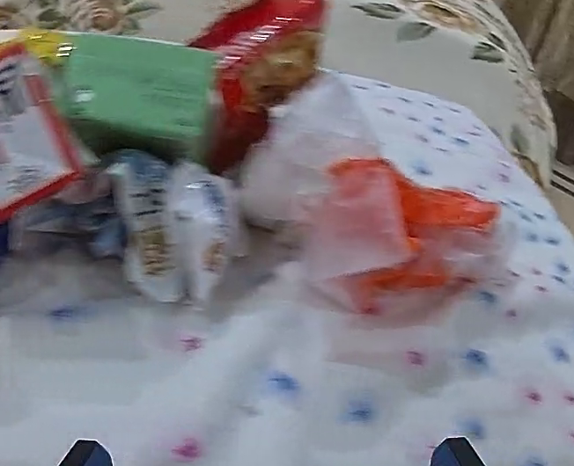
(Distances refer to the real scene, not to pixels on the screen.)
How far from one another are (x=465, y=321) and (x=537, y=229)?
0.394 ft

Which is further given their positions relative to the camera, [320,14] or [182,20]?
[182,20]

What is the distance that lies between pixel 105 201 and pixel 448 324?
13.5 centimetres

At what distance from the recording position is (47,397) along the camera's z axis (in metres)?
0.14

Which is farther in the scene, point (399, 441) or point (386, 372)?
point (386, 372)

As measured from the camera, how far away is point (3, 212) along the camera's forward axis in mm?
141

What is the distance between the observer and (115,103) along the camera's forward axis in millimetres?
158

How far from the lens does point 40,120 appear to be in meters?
0.14

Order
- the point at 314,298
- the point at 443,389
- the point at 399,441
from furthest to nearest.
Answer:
the point at 314,298 > the point at 443,389 > the point at 399,441

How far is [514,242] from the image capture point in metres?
0.27

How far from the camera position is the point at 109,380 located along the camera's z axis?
14.8cm

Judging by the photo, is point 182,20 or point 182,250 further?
point 182,20

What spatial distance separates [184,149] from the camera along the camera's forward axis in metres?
0.17

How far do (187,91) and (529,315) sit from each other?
0.17 meters

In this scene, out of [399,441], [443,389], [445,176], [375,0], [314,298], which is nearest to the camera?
[399,441]

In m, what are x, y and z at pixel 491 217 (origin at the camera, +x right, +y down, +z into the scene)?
(0.079, -0.007, 0.201)

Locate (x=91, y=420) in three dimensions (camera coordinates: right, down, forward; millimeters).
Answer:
(-54, 51, 136)

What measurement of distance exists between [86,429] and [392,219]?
108 millimetres

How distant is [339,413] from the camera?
6.32 inches

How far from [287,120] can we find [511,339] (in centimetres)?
12.7

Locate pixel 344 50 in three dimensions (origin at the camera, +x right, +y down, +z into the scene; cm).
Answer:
(9.8, -31.2, 88.6)

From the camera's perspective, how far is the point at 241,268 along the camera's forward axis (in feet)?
0.66

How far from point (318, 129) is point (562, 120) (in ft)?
6.49
